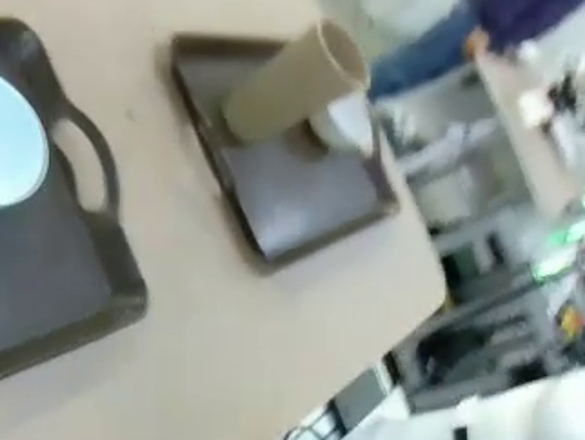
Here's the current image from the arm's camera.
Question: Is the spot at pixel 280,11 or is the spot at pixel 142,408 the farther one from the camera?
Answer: The spot at pixel 280,11

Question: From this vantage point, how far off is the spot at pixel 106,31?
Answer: 649 millimeters

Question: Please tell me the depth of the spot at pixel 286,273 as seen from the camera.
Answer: 744 millimeters

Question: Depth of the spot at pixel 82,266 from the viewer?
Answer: 517 millimeters

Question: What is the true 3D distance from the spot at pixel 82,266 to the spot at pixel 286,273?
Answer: 280 millimeters

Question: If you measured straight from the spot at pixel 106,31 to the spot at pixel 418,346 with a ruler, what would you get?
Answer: 2269 millimeters

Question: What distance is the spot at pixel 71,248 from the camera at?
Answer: 515 millimeters

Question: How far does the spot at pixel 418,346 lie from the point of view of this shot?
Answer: 2681 millimeters

